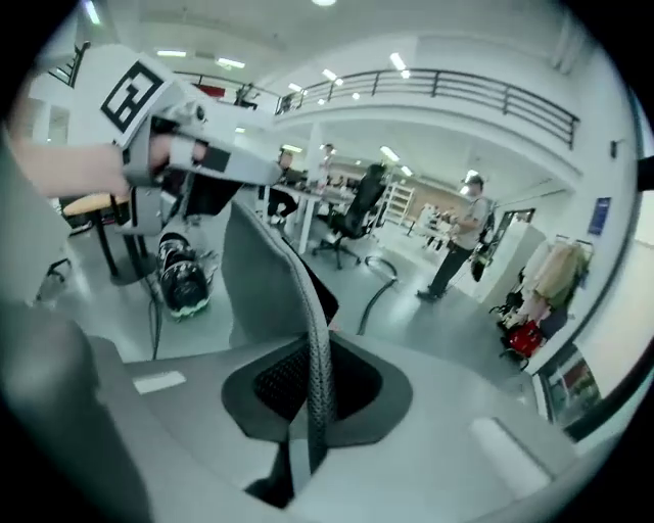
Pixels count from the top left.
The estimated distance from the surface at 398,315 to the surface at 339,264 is 0.84 meters.
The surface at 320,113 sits 2.92 meters from the camera.
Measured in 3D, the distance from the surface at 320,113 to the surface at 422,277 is 4.17 meters.
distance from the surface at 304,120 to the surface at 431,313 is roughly 4.95 meters
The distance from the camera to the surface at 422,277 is 2.15 meters.
